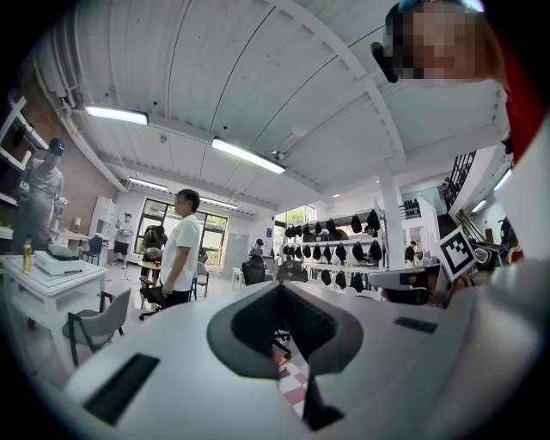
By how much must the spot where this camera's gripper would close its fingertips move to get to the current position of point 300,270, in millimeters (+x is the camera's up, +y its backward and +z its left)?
(-631, -1489, -283)

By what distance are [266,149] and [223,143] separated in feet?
2.644

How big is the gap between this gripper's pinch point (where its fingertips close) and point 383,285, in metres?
0.194

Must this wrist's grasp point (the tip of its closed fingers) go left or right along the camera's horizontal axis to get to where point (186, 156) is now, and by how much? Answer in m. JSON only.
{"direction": "left", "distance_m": 1.939}

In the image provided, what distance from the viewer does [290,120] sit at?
4.987 feet

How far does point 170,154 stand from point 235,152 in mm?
1754

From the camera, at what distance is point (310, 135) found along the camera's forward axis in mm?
1728

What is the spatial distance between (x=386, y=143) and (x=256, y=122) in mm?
2048

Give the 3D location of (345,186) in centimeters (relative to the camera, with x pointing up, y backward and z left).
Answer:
(67.5, -252.7, -142.2)

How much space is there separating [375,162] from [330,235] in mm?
1654

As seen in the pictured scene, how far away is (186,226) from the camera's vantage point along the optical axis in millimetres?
942

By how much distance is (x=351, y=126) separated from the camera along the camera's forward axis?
4.762ft

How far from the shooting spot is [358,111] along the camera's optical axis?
119.4 cm

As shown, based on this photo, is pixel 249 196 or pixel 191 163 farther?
pixel 249 196

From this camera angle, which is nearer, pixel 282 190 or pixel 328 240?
pixel 328 240

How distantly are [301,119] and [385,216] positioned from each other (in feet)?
6.560

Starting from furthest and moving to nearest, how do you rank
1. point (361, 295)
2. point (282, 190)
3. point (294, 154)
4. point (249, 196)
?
point (249, 196), point (282, 190), point (294, 154), point (361, 295)

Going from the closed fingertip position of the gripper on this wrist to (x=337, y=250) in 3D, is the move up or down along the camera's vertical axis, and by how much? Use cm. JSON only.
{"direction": "down", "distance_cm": 45.0}

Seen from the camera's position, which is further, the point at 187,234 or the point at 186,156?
the point at 186,156

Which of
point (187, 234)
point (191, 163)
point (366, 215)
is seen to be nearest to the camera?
point (187, 234)

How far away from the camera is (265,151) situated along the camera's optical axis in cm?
214.9

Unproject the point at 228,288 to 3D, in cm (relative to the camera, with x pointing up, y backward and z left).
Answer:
(-207.1, -337.3, 145.8)

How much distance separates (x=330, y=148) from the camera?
1915mm

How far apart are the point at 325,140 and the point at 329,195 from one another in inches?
56.78

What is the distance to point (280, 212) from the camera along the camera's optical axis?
4.469 meters

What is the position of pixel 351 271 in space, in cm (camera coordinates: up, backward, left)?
(-76.8, -163.5, -104.8)

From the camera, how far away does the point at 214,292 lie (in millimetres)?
2833
